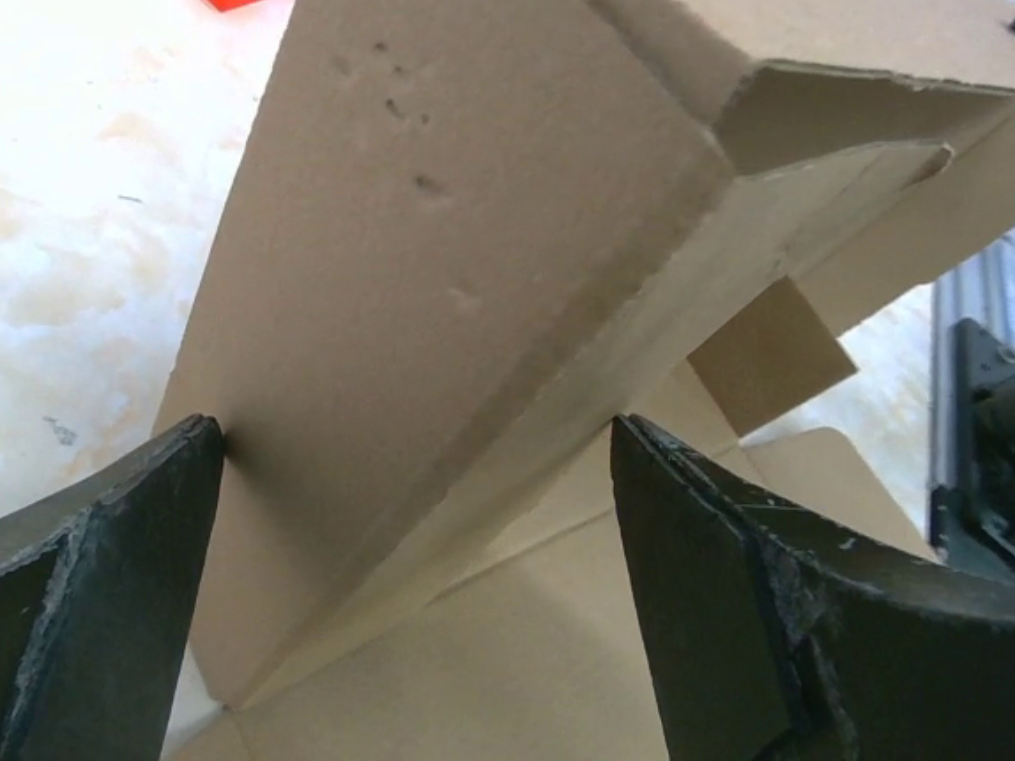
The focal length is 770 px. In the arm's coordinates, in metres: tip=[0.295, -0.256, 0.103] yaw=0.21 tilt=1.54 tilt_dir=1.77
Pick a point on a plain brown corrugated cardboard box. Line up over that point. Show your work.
Plain brown corrugated cardboard box: at (623, 114)
Going straight down, the gripper lands at: (413, 435)
Offset right in the image ≈ -0.018 m (measured in the arm's xy plane; from this camera angle, the point appears right of the landing spot)
Offset up in the image ≈ -0.021 m (measured in the arm's xy plane; from this camera angle, the point appears above the landing spot)
Image right, in the arm's axes = (cos(yaw), sin(yaw)) = (cos(0.21), sin(0.21)) = (0.978, 0.208)
Image up, in the arm's axes = (-sin(yaw), cos(yaw)) = (-0.208, 0.978)
Move = offset right × image right + offset up × image up = -0.018 × (0.978, 0.208) + (-0.021) × (-0.208, 0.978) = (-0.013, -0.024) m
New position = tip + move = (0.295, -0.256) + (-0.013, -0.024) = (0.282, -0.280) m
Length of the move = √((-0.013)² + (-0.024)²) = 0.027 m
Lined up before the move (within 0.02 m)? 0.027 ≥ 0.02, so no
